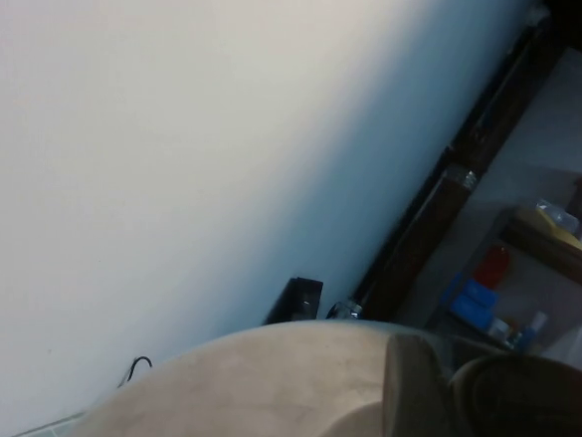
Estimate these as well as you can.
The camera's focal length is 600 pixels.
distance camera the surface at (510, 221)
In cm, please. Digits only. 183.1
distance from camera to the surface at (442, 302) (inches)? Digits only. 77.1
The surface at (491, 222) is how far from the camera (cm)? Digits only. 189.9
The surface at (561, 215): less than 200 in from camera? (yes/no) Yes.
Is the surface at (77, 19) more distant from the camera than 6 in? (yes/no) Yes.
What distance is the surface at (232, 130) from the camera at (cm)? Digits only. 59.6
